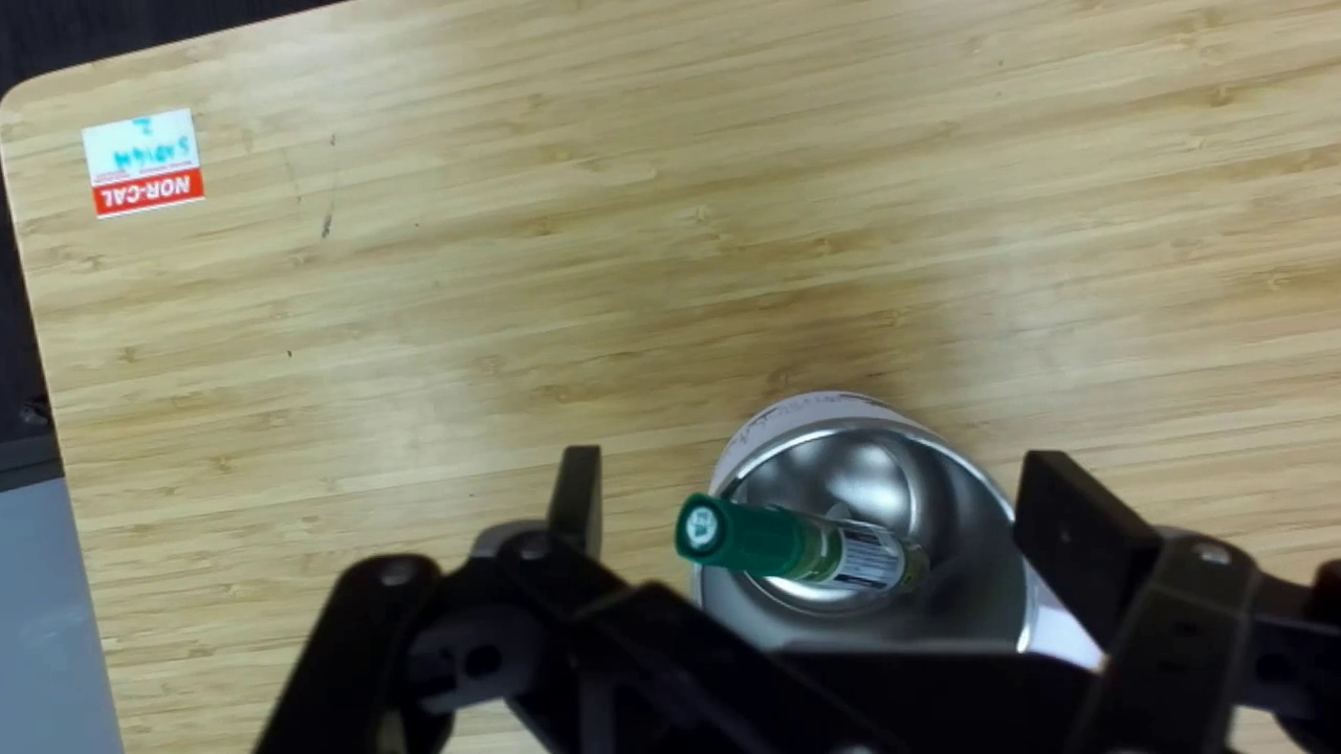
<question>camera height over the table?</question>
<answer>28.3 cm</answer>
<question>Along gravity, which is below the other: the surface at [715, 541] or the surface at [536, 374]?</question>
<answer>The surface at [536, 374]</answer>
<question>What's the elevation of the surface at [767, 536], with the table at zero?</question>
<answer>10.0 cm</answer>
